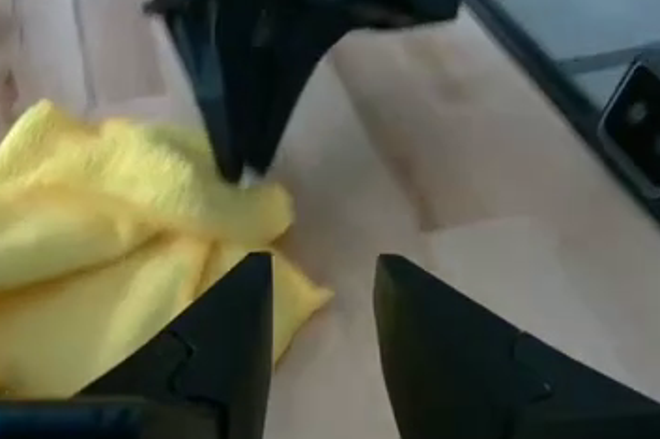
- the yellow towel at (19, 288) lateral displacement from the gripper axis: 10.1 centimeters to the left
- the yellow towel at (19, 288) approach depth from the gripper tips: 8.7 centimeters
